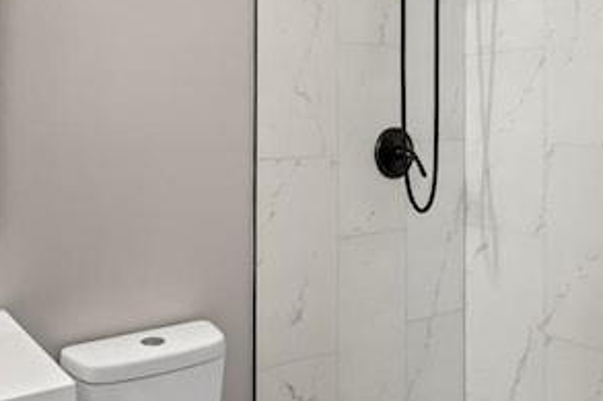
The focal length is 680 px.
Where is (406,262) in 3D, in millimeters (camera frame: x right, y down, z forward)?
(326, 188, 2260)

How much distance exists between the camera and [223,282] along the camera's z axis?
73.6 inches

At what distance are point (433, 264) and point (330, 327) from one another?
463mm

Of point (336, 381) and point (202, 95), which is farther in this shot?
point (336, 381)

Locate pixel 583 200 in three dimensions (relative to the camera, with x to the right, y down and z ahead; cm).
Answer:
(82, -1, 212)

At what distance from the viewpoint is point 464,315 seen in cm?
248

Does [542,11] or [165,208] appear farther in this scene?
[542,11]

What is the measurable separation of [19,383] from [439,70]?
1643 mm

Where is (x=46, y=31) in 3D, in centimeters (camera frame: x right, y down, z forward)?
(-59, -39, 148)

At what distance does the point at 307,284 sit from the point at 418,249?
46cm

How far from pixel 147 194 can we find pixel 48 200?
25 centimetres

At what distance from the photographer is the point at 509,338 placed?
93.0 inches

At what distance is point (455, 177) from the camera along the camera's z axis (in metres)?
2.39

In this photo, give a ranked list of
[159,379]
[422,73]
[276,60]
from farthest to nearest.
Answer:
[422,73] → [276,60] → [159,379]

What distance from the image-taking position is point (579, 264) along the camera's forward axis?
7.06 feet

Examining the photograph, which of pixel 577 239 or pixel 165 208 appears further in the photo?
pixel 577 239

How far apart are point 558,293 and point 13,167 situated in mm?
1638

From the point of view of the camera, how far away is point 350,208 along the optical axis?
209cm

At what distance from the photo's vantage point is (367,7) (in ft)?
6.70

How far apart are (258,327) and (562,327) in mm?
943

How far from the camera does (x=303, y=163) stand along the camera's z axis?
6.47 feet

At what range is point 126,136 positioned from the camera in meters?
1.63

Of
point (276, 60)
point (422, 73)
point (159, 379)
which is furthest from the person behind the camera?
point (422, 73)
